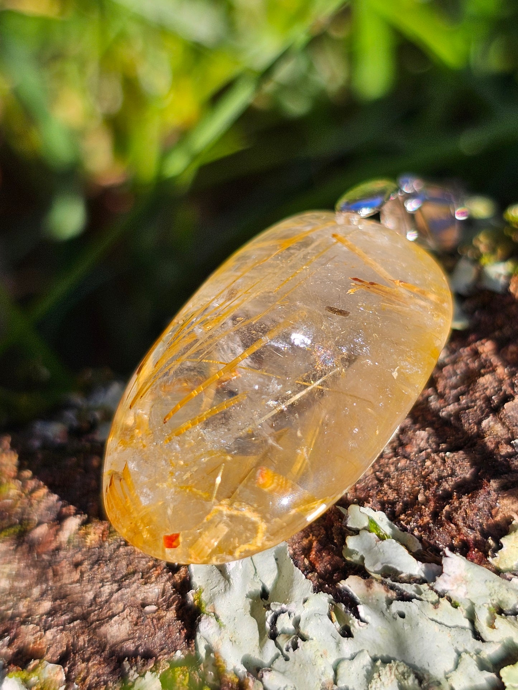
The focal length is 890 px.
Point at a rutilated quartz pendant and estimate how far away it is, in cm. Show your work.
Pixel: (274, 388)
Edges: (133, 543), (409, 242)
Apparent span = √((409 − 133)² + (543 − 242)²) = 408 px
Physical span ≈ 2.3 cm
Distance from the camera = focal length × physical span ÷ apparent span = 890 × 2.3 ÷ 408 = 5.0 cm
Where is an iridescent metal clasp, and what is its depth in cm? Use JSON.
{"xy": [410, 209], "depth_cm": 6.5}
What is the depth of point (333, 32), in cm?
8.4
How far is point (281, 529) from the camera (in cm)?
4.9
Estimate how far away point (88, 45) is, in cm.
8.0
